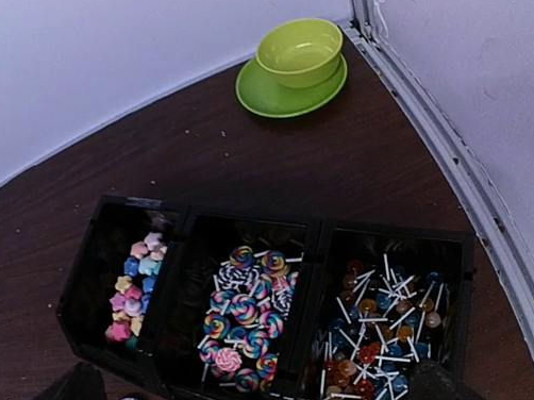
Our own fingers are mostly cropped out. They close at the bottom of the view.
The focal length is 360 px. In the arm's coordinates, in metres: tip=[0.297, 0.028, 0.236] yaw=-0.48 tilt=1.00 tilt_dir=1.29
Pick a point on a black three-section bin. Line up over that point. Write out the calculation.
Black three-section bin: at (164, 362)
Spot straight below the gripper: (334, 388)
Gap right in the image: about -0.138 m
Gap up in the image: about 0.025 m
Image right, in the arm's axes = (cos(yaw), sin(yaw)) = (cos(-0.48), sin(-0.48)) = (0.887, -0.462)
Image up, in the arm's axes = (-sin(yaw), cos(yaw)) = (0.462, 0.887)
Move = gap right * image right + gap up * image up = -0.138 * (0.887, -0.462) + 0.025 * (0.462, 0.887) = (-0.111, 0.086) m
New position = tip + move = (0.297, 0.028) + (-0.111, 0.086) = (0.186, 0.114) m
Length of the move = sqrt((-0.111)^2 + 0.086^2) = 0.140 m
Lined up to begin with (within 0.02 m)? 0.140 >= 0.02, so no
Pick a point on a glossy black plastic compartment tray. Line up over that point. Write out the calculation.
Glossy black plastic compartment tray: at (119, 223)
Spot straight below the gripper: (334, 388)
Gap right in the image: about -0.214 m
Gap up in the image: about 0.175 m
Image right, in the arm's axes = (cos(yaw), sin(yaw)) = (cos(-0.48), sin(-0.48)) = (0.887, -0.462)
Image up, in the arm's axes = (-sin(yaw), cos(yaw)) = (0.462, 0.887)
Move = gap right * image right + gap up * image up = -0.214 * (0.887, -0.462) + 0.175 * (0.462, 0.887) = (-0.109, 0.254) m
New position = tip + move = (0.297, 0.028) + (-0.109, 0.254) = (0.188, 0.282) m
Length of the move = sqrt((-0.109)^2 + 0.254^2) = 0.276 m
Lined up to begin with (within 0.02 m)? 0.276 >= 0.02, so no
